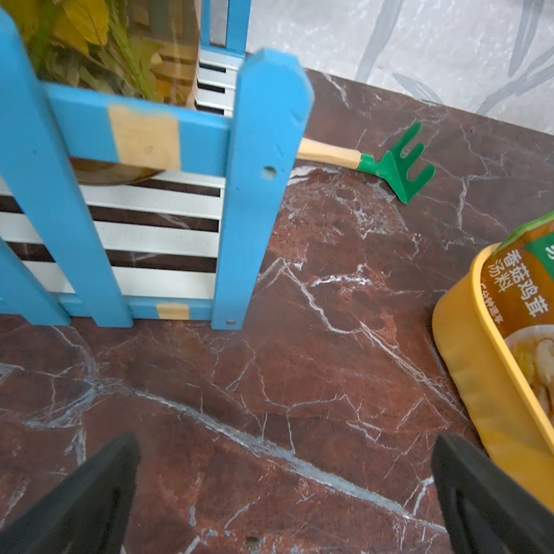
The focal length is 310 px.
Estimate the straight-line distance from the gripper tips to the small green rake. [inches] Approximately 12.4in.
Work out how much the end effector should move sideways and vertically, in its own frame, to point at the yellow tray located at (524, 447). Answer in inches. Go 5.6in to the right and 3.2in down.
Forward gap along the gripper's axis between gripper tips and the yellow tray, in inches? Roughly 2.3in.
